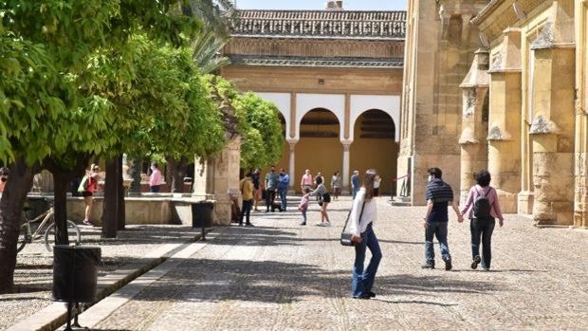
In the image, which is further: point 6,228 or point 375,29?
point 375,29

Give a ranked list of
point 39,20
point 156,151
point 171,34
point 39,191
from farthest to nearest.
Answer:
point 39,191
point 156,151
point 171,34
point 39,20

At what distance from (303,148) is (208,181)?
136 feet

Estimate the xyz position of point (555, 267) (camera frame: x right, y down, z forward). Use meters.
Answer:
(3.45, 1.35, 15.97)

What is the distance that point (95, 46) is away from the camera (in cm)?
930

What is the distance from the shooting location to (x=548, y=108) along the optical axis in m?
25.9

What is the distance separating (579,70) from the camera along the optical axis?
2473 centimetres

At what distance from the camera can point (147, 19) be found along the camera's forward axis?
9828 millimetres

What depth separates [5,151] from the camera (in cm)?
682

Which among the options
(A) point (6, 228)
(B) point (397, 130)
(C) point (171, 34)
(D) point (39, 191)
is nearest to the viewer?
(C) point (171, 34)

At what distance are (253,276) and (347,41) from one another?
169 ft

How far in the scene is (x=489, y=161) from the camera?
32.9 metres

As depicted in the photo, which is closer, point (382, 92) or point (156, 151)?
point (156, 151)

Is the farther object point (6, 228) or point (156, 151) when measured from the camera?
point (156, 151)

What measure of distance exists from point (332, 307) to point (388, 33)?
55.6 meters

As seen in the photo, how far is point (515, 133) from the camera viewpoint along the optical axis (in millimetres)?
32562

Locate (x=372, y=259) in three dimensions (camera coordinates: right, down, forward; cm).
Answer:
(78, 94, 1207)

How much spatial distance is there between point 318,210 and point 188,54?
1993cm

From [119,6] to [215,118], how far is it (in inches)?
687

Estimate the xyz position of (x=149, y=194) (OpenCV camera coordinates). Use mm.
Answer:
(-4130, 840, 34500)

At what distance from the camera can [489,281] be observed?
14023 millimetres

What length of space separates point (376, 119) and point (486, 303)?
57650mm

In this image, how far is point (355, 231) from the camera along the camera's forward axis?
481 inches
